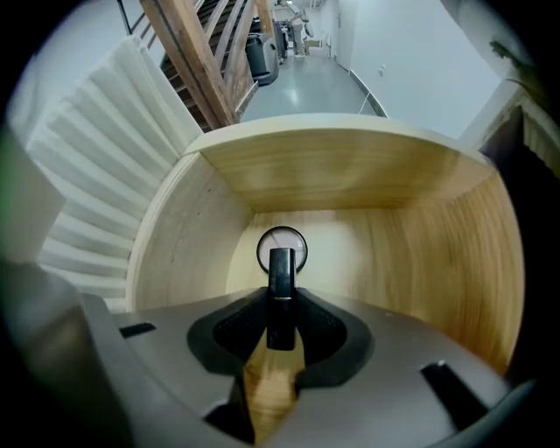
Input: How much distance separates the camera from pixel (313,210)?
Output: Roughly 0.15 m
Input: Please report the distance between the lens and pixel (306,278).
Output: Roughly 0.13 m
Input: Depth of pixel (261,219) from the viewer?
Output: Roughly 0.16 m
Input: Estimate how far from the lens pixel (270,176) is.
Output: Roughly 0.09 m
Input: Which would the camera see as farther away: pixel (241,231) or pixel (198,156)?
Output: Pixel (241,231)
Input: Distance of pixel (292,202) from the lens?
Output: Roughly 0.13 m
